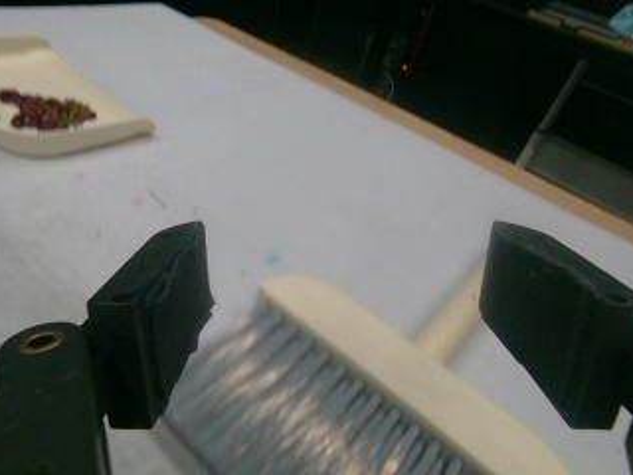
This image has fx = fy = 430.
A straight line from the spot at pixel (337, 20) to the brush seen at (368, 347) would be 147.6 cm long.
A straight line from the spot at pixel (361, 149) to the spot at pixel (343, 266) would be 17.0 cm long.
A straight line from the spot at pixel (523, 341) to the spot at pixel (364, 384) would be 11.0 cm long.
